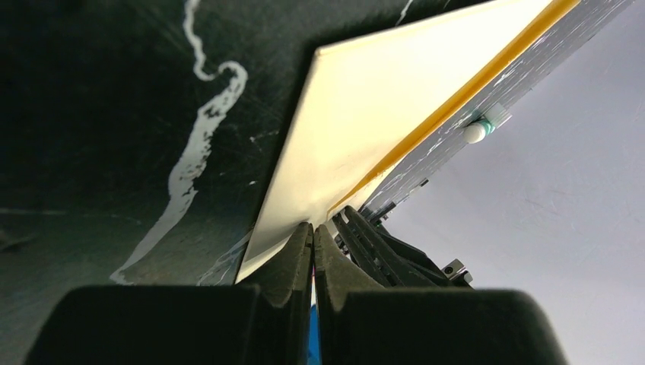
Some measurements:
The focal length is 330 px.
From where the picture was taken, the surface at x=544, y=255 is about 0.725 m away.
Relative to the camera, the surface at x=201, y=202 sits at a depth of 0.063 m.
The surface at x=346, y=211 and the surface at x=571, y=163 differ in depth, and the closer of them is the surface at x=346, y=211.
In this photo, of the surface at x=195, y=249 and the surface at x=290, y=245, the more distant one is the surface at x=290, y=245.
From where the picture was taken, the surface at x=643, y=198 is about 0.604 m away.
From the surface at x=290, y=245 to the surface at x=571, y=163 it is 0.759 m.
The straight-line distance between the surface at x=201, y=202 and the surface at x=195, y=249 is 0.025 m.
